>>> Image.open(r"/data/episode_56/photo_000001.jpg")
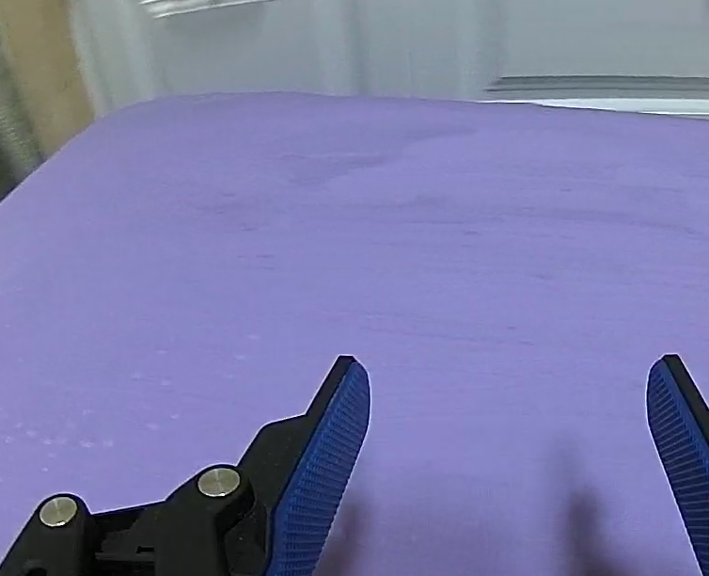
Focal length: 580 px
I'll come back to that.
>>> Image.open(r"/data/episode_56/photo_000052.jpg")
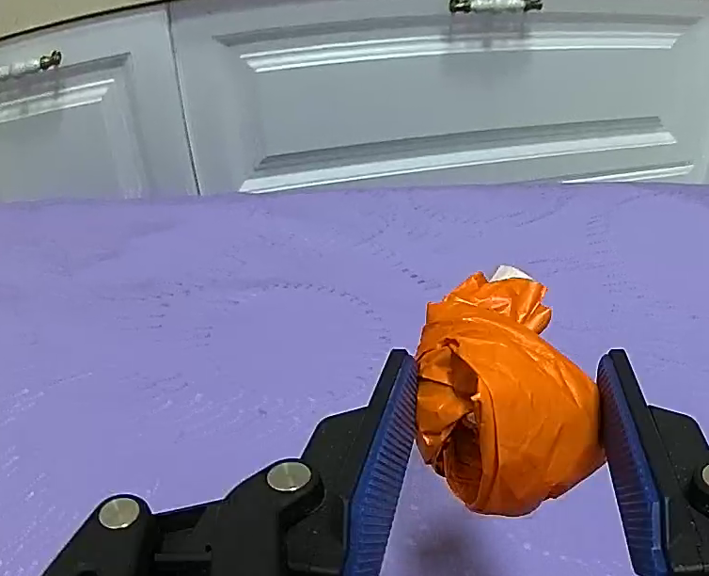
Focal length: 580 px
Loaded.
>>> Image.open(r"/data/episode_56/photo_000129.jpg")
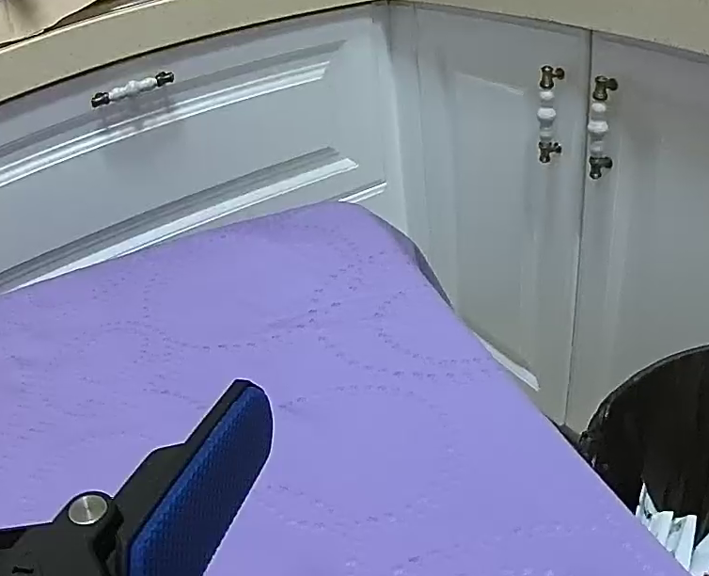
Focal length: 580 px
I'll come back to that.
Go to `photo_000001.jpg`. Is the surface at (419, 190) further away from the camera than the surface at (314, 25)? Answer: No.
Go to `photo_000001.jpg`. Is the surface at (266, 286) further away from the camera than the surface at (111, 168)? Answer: No.
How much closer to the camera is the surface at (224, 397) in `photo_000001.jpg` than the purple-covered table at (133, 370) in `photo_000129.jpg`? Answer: 5.7 inches.
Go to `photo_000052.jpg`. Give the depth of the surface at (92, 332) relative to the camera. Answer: 13.4 inches.
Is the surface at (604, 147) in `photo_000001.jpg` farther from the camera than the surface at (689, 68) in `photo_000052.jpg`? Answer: No.
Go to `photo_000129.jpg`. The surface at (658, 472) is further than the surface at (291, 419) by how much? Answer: 4.0 inches.
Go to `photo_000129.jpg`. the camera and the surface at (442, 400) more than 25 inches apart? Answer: No.
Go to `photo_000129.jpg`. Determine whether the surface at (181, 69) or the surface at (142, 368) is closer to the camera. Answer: The surface at (142, 368).
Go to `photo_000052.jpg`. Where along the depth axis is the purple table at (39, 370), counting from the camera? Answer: 12.4 inches.
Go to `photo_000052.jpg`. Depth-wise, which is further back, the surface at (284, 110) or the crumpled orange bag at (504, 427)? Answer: The surface at (284, 110).
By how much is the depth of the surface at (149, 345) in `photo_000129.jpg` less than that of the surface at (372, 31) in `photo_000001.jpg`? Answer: 8.2 inches.
